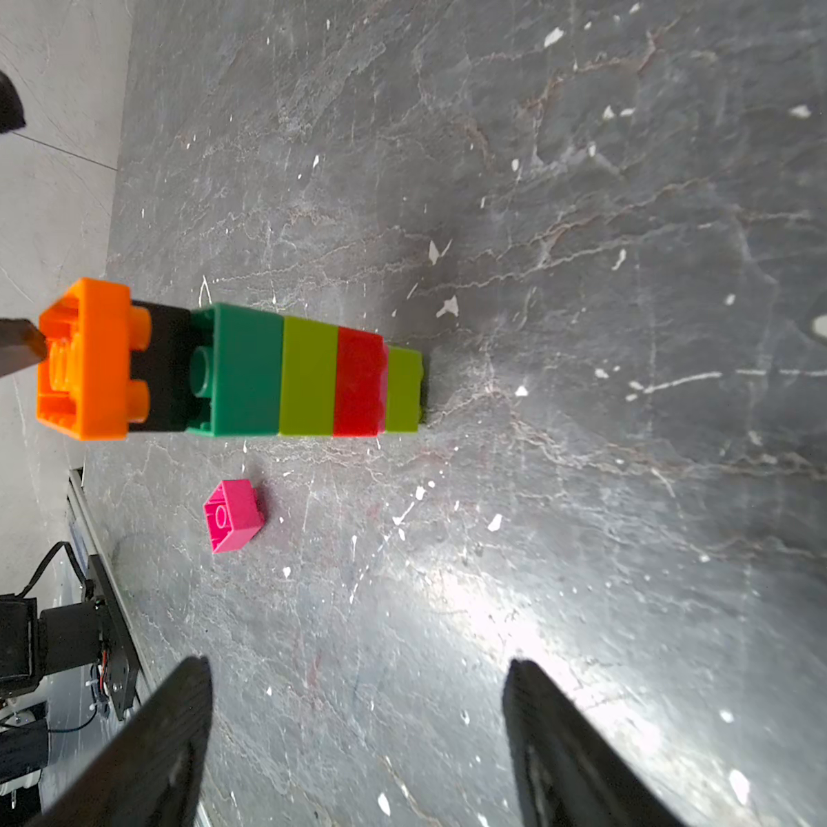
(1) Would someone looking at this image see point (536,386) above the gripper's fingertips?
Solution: yes
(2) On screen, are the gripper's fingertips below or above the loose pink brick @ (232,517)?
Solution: below
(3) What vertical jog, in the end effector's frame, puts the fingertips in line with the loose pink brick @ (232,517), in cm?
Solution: down by 8.5cm
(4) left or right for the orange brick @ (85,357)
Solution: left
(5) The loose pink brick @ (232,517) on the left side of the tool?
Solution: yes
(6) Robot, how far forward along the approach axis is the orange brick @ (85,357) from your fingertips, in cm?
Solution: 3.0cm
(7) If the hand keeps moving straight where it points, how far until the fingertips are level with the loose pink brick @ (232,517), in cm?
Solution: 15.7cm
